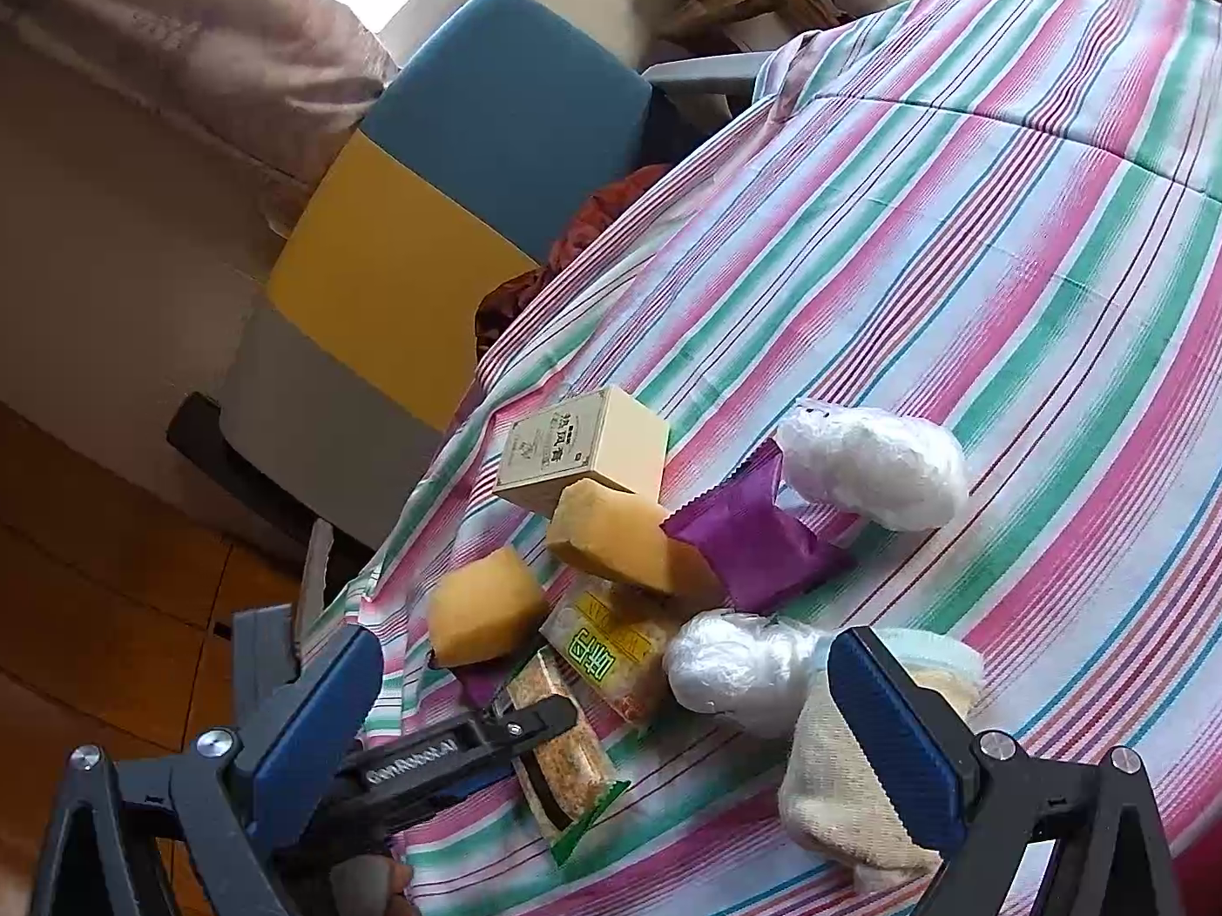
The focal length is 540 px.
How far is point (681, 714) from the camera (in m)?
0.214
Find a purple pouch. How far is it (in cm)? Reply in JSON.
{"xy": [764, 555], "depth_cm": 18.8}
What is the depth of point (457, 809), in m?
0.285
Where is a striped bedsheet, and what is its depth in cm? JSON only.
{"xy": [1010, 209], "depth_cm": 18.1}
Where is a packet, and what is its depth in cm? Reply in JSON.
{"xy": [570, 783], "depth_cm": 21.0}
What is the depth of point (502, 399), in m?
0.428
